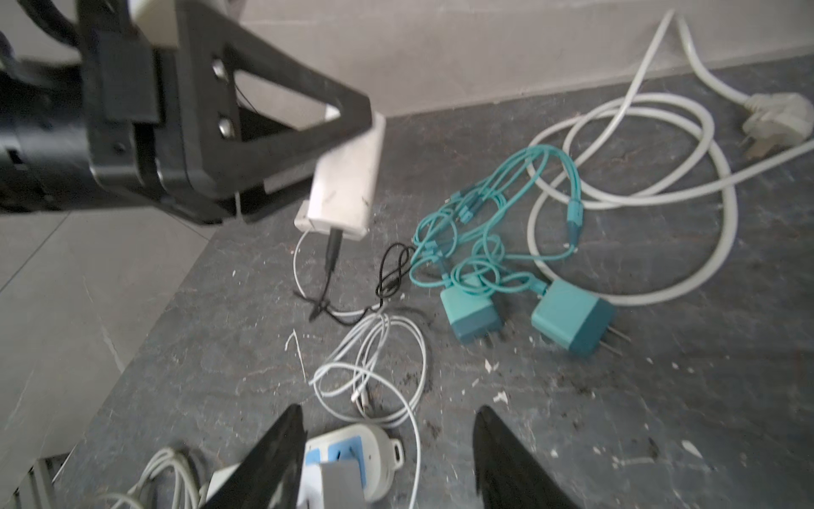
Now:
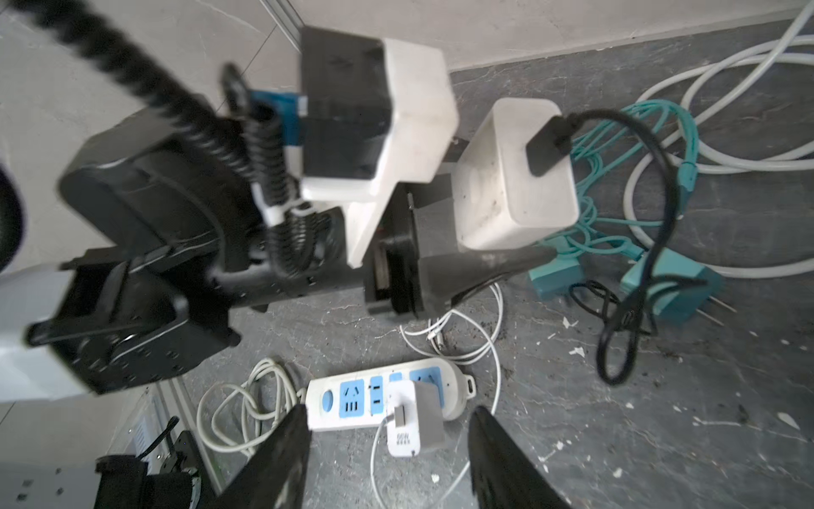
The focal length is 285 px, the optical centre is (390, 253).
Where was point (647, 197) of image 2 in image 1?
[546, 232]
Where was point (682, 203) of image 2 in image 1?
[574, 237]
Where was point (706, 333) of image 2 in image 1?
[611, 364]
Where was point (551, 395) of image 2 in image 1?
hidden
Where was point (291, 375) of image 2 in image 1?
[196, 466]
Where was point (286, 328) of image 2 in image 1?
[194, 404]
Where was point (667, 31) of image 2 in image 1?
[546, 89]
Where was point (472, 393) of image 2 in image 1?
[399, 462]
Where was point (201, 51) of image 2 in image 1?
hidden
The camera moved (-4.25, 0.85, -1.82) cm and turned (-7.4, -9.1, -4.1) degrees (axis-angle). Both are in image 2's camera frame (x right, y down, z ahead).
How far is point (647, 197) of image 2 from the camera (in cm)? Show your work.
Same point in image 1: (546, 232)
Lens distortion: small
With the camera's turn undone = (546, 232) rotated by (7.4, 9.1, 4.1) degrees = (617, 204)
Parallax in x = 617 - 647 = -30 px
Pixels from centre = 617 - 390 = 227 px
Depth = (focal length · move right - pixels from centre · move ahead) / parallax = (285 · (-4.25) - 227 · (-1.82)) / (-30) = (-1211.25 - (-413.14)) / (-30) = -798.11 / (-30) = 26.6 cm
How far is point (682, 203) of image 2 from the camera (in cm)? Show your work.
Same point in image 1: (574, 237)
Lens distortion: small
With the camera's turn undone = (574, 237) rotated by (7.4, 9.1, 4.1) degrees = (652, 212)
Parallax in x = 652 - 682 = -30 px
Pixels from centre = 652 - 390 = 262 px
Depth = (focal length · move right - pixels from centre · move ahead) / parallax = (285 · (-4.25) - 262 · (-1.82)) / (-30) = (-1211.25 - (-476.84)) / (-30) = -734.41 / (-30) = 24.5 cm
